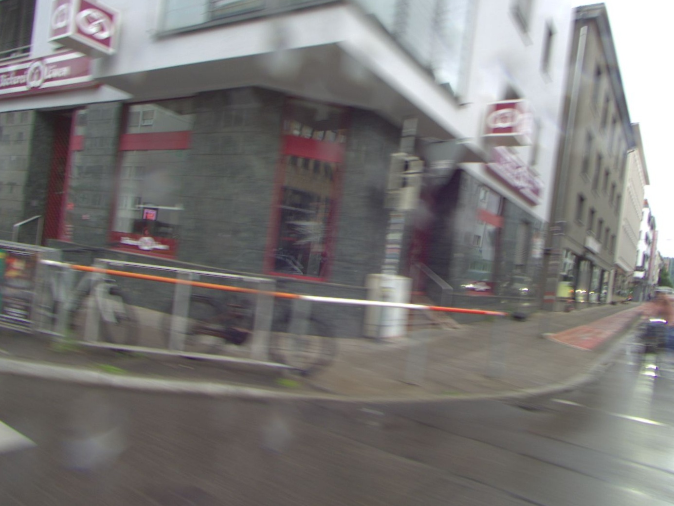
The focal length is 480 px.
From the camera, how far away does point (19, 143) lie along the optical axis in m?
12.8

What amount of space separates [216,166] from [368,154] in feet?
8.42

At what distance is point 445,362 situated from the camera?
713 cm

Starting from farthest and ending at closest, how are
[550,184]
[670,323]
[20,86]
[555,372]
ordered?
1. [550,184]
2. [20,86]
3. [670,323]
4. [555,372]

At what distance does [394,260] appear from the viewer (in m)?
7.94

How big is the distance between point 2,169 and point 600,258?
3132 cm

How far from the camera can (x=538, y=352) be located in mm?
9213

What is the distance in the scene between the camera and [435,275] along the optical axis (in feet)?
35.3

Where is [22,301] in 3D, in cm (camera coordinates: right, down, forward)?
(-355, 54, 579)

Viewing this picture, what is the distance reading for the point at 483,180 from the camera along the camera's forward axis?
12.6 m

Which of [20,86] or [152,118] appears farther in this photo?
[20,86]

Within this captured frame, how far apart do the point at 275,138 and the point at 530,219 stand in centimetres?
1137

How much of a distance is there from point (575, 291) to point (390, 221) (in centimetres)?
2108

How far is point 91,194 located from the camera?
10.6 m

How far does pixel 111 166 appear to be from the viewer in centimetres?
1029

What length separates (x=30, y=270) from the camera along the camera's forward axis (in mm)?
5770

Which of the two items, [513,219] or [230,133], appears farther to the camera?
[513,219]

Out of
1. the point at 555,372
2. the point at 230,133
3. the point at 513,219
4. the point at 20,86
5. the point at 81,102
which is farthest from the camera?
the point at 513,219

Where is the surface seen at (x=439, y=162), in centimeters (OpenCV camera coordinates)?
(169, -143, 783)

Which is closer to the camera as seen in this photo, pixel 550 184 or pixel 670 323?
pixel 670 323

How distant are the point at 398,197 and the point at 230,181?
2.77m

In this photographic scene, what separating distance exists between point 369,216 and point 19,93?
9.80m

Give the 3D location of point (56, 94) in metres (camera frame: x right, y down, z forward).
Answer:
(-6.39, -3.48, 11.83)
